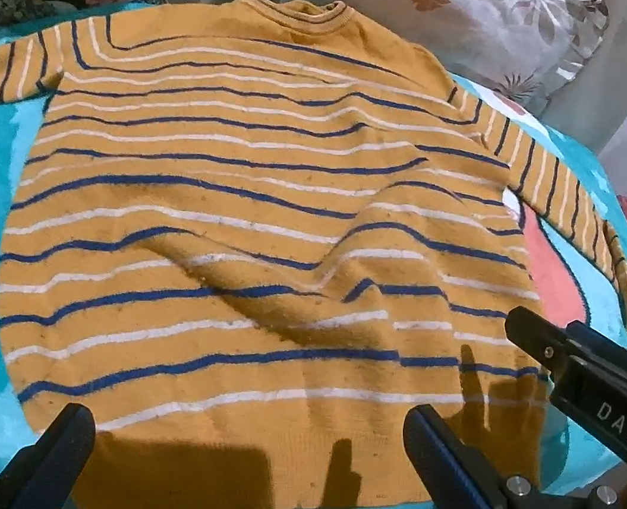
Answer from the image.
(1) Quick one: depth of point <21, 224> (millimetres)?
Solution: Roughly 162 mm
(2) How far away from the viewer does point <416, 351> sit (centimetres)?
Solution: Roughly 18.1 cm
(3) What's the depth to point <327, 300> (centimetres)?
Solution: Roughly 17.2 cm
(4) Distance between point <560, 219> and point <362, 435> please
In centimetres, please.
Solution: Roughly 34.0 cm
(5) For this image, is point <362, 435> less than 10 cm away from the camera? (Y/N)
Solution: N
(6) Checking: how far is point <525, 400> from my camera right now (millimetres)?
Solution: Roughly 196 mm
